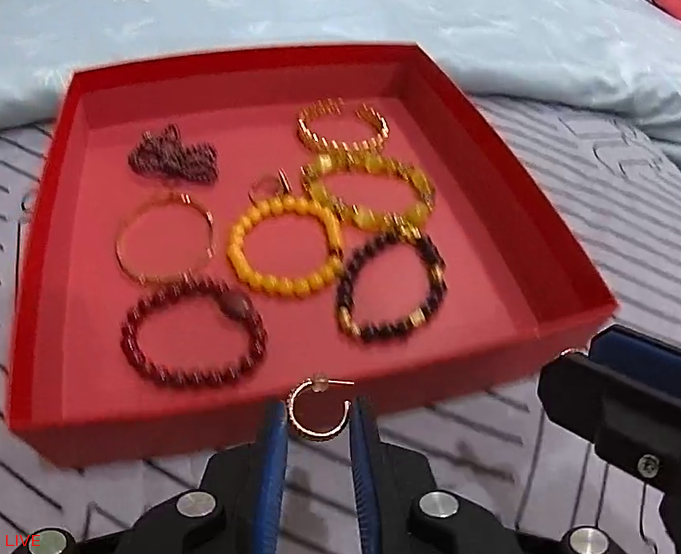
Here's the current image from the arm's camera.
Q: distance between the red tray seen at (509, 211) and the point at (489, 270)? It comes to 3.4 cm.
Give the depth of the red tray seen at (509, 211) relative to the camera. Close to 25.7 cm.
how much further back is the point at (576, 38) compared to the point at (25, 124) The gap is 15.0 cm.
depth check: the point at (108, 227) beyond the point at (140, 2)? No.
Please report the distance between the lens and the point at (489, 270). Roughly 25.8 cm.
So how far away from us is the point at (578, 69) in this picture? That's 38.8 cm.
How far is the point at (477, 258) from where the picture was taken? About 26.3 cm.
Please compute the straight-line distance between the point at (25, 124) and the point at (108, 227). About 14.4 cm apart.
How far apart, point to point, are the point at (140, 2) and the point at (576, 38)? I'd say 44.3 cm.
